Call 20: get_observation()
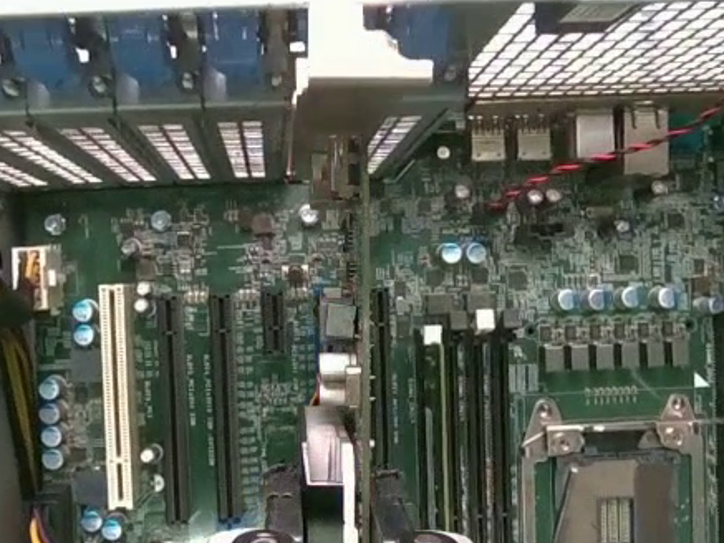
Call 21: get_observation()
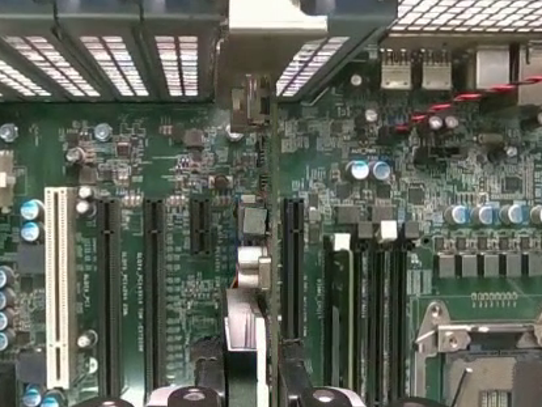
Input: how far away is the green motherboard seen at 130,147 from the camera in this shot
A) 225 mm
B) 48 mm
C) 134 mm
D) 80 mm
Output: A)
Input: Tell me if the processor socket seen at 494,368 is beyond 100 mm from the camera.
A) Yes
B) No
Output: A)
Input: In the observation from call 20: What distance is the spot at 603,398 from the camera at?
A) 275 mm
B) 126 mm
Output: A)
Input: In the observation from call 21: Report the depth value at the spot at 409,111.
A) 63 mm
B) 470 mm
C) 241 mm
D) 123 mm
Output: C)
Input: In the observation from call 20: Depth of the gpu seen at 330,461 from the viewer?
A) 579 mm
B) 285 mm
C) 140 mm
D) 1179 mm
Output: C)
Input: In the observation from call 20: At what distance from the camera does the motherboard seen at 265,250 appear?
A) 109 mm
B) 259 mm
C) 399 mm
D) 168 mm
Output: B)
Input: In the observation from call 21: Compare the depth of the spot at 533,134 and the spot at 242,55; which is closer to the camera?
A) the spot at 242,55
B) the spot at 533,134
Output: A)
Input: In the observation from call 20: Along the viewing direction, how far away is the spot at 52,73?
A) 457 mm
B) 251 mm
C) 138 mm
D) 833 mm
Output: C)
